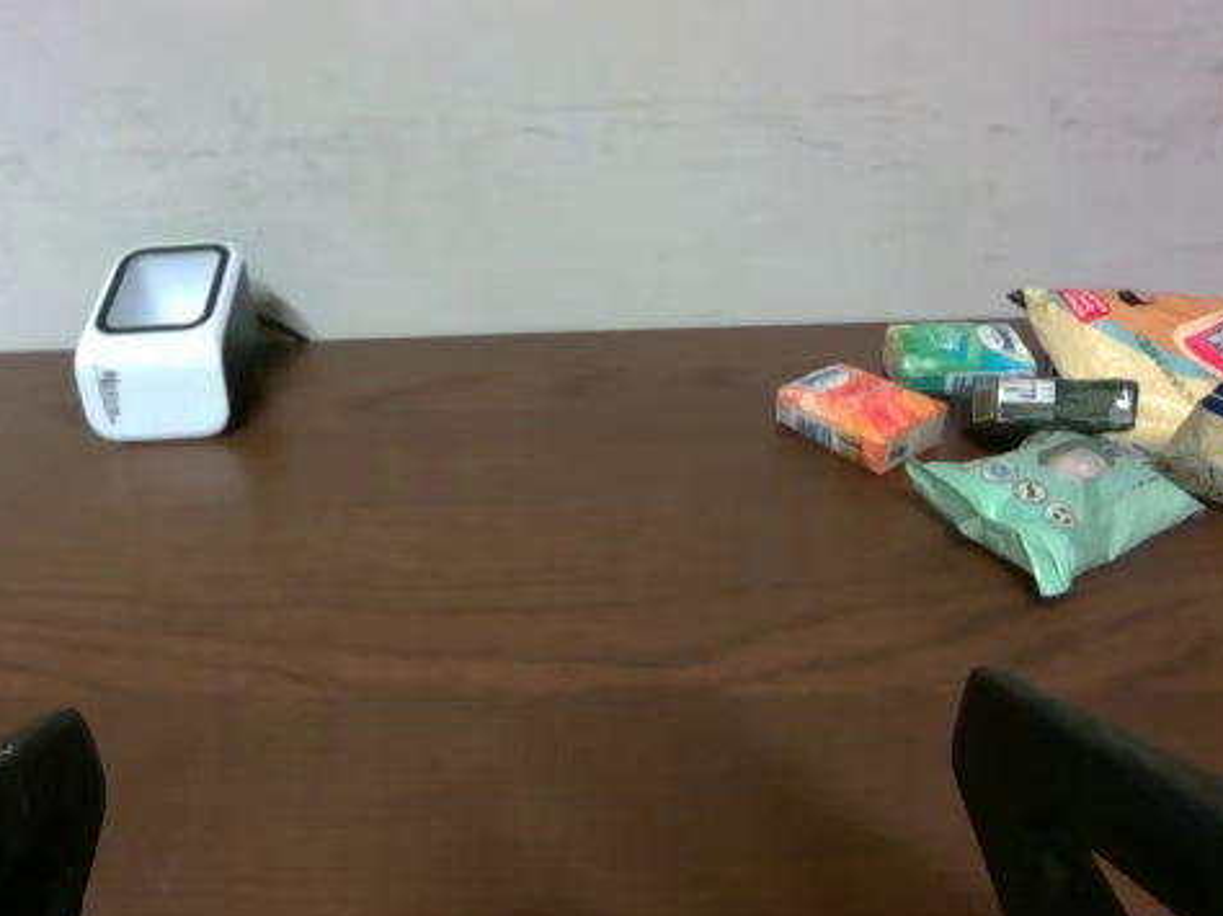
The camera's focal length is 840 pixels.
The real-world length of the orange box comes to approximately 7.8 cm.
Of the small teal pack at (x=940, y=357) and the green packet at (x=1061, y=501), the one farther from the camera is the small teal pack.
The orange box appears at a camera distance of 42.6 cm.
